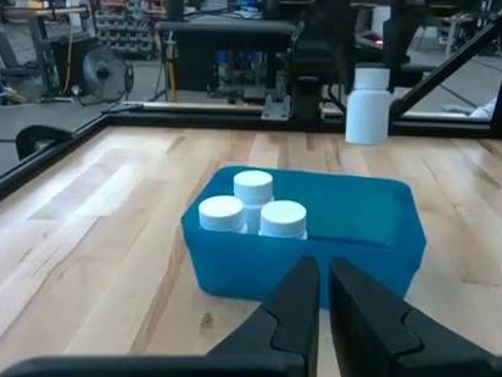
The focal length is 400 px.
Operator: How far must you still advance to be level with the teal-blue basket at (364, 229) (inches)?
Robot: roughly 11.5 inches
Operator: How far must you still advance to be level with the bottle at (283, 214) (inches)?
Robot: roughly 7.9 inches
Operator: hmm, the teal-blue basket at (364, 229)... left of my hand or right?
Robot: right
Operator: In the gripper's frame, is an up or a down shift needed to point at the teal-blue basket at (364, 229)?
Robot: down
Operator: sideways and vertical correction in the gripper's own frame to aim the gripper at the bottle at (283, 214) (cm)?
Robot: left by 1.5 centimeters and down by 6.0 centimeters
